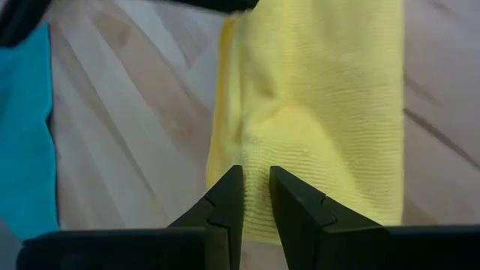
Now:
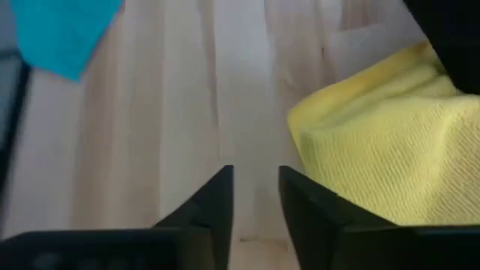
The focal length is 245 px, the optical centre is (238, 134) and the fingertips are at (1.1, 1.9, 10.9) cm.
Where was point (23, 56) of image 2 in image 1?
[12, 232]
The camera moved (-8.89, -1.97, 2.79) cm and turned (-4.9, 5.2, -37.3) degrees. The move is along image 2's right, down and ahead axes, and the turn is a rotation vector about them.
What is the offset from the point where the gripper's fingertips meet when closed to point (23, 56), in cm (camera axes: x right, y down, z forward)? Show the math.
Same point in image 1: (12, 232)
Lens distortion: small
Corrected for the turn = (12, 232) rotated by (4.9, -5.2, 37.3) degrees = (-39, 41)
Shift in x = -39 − 23 = -62 px
Pixels from centre = -39 − 238 = -277 px
Depth = (focal length × move right − pixels from centre × move ahead) / shift = (245 × (-8.89) − (-277) × 2.79) / (-62) = (-2178.05 − (-772.83)) / (-62) = -1405.22 / (-62) = 22.7 cm
Right of the camera ≈ -20.2 cm
Down from the camera ≈ -7.3 cm
Offset = (right, down, depth) − fingertips = (-20.2, -7.3, 22.7) − (1.1, 1.9, 10.9) = (-21.3, -9.2, 11.8) cm
Between the fingers? no
